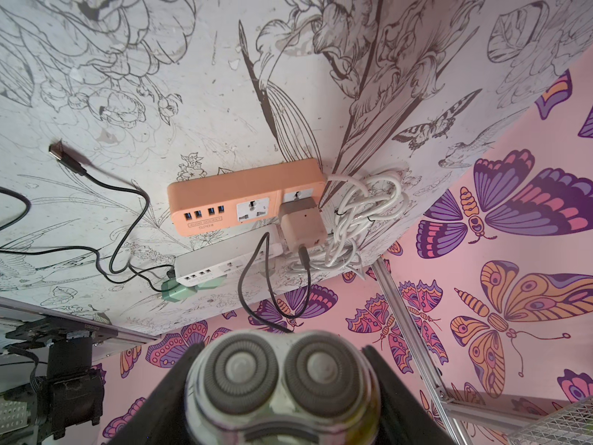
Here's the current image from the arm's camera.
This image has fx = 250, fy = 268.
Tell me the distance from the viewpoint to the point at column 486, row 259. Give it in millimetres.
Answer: 504 millimetres
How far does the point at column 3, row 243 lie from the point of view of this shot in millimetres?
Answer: 220 millimetres
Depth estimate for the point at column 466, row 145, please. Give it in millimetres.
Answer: 375 millimetres
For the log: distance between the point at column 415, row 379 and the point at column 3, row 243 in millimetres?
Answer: 903 millimetres
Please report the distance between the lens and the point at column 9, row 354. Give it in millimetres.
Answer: 429 millimetres
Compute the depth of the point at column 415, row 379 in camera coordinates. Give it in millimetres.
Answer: 742 millimetres
